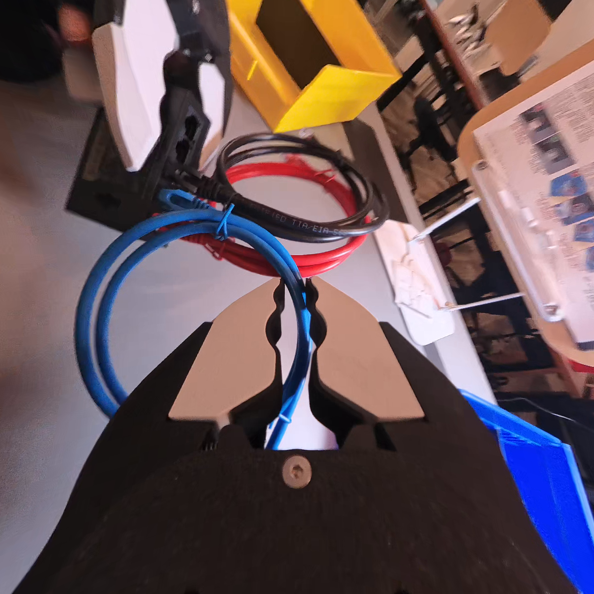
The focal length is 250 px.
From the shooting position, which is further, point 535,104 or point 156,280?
point 535,104

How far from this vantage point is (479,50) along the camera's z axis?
1.538 m

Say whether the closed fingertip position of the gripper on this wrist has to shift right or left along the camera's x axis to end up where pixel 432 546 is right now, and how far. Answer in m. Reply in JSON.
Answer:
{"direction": "right", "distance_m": 0.022}

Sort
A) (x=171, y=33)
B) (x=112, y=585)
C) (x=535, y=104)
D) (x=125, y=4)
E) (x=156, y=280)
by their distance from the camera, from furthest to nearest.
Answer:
(x=535, y=104)
(x=156, y=280)
(x=171, y=33)
(x=125, y=4)
(x=112, y=585)

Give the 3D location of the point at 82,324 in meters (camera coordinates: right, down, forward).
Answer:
(-0.100, 0.013, 0.116)

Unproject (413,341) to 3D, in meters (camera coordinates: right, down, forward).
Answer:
(0.178, 0.068, 0.383)

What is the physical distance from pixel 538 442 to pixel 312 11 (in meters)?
0.779

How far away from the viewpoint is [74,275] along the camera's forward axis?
6.47 inches

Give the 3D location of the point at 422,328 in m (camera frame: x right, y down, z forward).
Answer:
(0.204, 0.050, 0.404)

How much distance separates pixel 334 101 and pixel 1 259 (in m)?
0.411

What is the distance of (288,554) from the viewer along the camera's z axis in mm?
40

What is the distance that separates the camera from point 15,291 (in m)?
0.147

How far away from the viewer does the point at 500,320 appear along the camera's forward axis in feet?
8.343

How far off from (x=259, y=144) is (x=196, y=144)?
11.0cm

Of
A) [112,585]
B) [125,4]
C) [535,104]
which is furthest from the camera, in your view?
[535,104]

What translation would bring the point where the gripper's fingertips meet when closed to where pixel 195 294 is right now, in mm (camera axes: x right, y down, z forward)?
(-85, 7, 63)

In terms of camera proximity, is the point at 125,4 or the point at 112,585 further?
the point at 125,4

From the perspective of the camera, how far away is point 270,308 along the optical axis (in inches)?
4.02

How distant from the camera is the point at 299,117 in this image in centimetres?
34.0

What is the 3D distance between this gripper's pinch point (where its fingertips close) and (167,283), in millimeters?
116

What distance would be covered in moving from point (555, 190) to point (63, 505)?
50.2 centimetres

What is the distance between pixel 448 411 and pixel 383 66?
59.0 centimetres

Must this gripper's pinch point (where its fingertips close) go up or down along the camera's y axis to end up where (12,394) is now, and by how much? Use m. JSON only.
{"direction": "down", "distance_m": 0.060}

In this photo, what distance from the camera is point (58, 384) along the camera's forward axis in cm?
14.4

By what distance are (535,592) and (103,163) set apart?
0.669 feet

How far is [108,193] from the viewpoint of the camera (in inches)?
5.32
